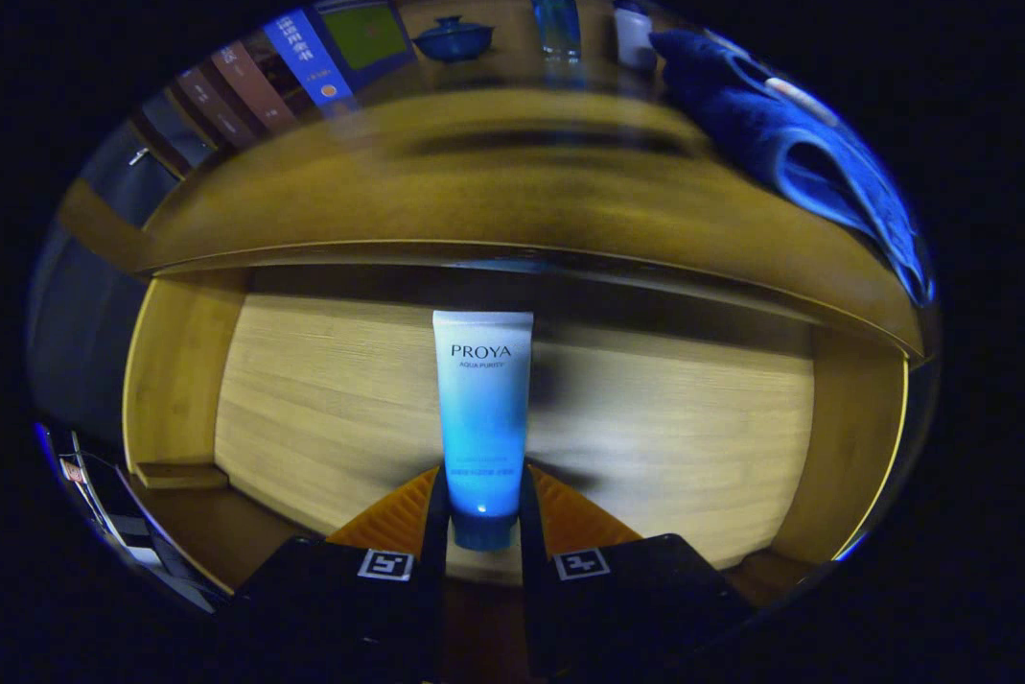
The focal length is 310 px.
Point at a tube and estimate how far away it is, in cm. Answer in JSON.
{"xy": [481, 337], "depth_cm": 10.6}
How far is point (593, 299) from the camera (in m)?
0.180
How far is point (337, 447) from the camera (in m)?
0.185
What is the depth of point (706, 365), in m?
0.160
